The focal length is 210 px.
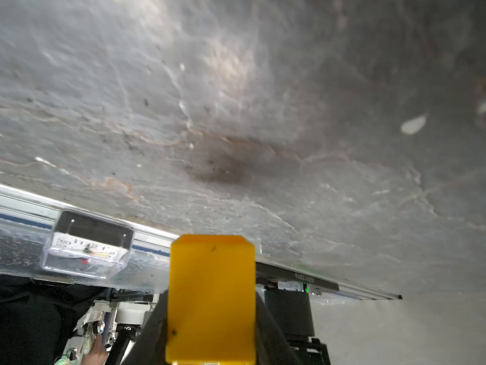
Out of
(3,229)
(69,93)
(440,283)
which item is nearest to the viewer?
(69,93)

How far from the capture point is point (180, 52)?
0.178 ft

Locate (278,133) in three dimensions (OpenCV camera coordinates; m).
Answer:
(0.012, -0.017, 0.080)

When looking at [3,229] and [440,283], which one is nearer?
[3,229]

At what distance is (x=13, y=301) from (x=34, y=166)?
0.90 m

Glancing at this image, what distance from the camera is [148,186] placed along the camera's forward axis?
0.11 meters

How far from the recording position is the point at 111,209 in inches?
5.30

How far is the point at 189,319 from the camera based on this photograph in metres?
0.07

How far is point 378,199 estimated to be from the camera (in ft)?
0.41

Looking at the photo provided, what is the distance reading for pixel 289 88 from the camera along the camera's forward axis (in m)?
0.07

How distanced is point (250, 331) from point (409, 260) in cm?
21.9

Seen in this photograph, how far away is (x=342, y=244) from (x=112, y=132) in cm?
18.8

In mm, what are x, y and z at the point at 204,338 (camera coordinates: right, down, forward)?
(-14, 51, 71)

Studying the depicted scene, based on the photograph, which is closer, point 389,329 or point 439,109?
point 439,109

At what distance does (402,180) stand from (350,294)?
1.412ft

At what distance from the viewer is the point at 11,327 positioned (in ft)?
1.88

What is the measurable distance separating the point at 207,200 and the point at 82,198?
0.274 ft

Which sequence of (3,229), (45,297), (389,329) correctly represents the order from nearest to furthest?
1. (3,229)
2. (389,329)
3. (45,297)

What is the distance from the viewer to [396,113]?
76 millimetres

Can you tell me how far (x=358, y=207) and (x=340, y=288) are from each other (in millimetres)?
319

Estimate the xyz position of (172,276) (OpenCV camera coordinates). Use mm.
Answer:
(-27, 33, 73)

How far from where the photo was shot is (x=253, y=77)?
61 mm

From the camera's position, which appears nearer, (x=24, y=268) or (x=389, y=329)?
(x=24, y=268)
